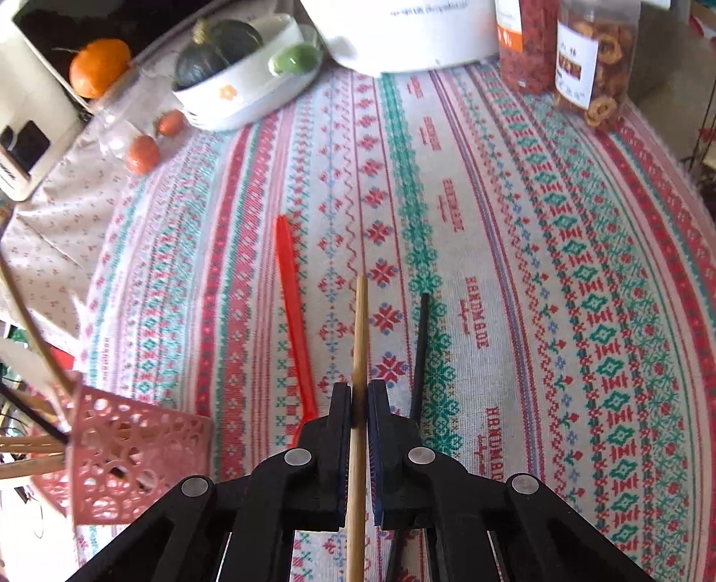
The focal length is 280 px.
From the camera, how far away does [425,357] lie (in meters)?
0.165

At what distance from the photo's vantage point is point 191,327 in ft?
0.725

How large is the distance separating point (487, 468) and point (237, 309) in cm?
18.0

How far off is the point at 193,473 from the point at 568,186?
0.978 ft

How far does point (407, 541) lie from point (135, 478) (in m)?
0.141

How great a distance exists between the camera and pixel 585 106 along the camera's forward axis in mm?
166

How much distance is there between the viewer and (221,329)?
212mm

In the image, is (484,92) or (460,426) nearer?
(460,426)

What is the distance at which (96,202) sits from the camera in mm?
460

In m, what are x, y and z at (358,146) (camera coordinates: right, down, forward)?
(-0.001, -0.121, 0.240)

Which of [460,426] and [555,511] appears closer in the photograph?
[555,511]

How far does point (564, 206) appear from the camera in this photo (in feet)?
0.566

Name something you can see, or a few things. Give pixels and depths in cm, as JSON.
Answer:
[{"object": "black chopstick", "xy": [421, 349], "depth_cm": 16.7}, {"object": "red spoon", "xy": [291, 314], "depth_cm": 20.0}]

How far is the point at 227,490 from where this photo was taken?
0.223 ft

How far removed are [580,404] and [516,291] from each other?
7.0cm

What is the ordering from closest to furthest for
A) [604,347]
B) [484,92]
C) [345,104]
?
1. [604,347]
2. [484,92]
3. [345,104]

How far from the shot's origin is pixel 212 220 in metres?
0.259

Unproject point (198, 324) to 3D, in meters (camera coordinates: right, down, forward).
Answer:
(-0.117, 0.017, 0.220)
